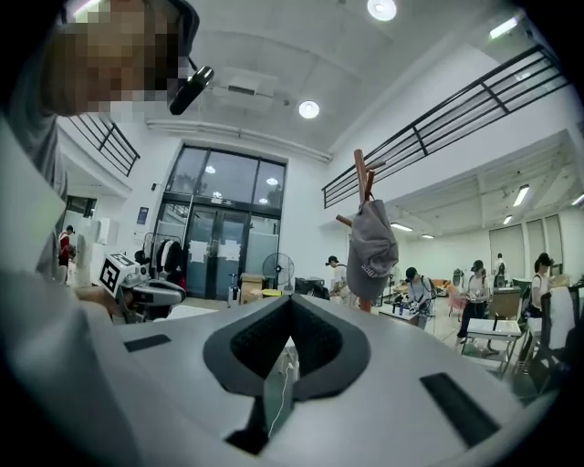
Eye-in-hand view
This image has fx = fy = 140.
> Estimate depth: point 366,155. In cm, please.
272
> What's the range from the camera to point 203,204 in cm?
338
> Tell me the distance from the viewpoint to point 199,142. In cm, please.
334
